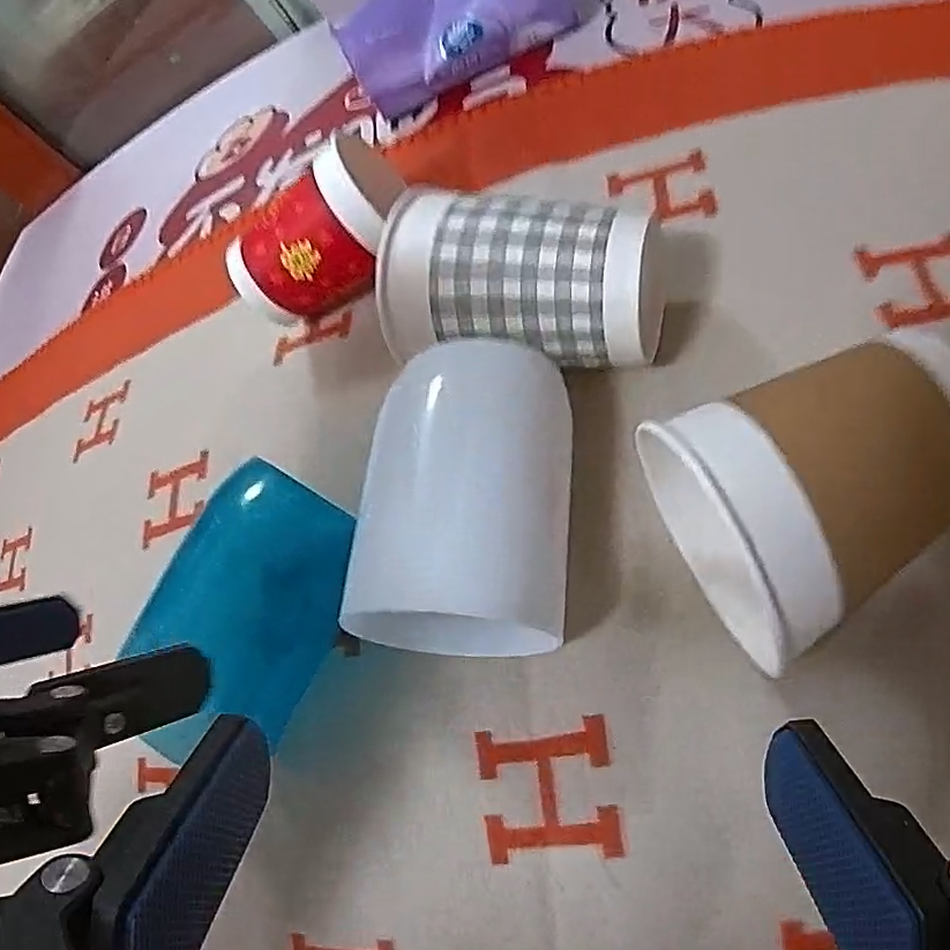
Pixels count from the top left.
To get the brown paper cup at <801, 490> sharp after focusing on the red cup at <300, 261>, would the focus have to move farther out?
no
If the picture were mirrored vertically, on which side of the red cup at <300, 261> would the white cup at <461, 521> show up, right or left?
right
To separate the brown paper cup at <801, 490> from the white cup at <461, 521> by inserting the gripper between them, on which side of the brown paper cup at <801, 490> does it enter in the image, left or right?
left
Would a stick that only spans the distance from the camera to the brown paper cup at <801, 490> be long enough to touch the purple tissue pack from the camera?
no
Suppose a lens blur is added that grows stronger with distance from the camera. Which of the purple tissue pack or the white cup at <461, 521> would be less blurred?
the white cup
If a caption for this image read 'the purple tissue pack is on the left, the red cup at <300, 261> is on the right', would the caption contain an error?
yes
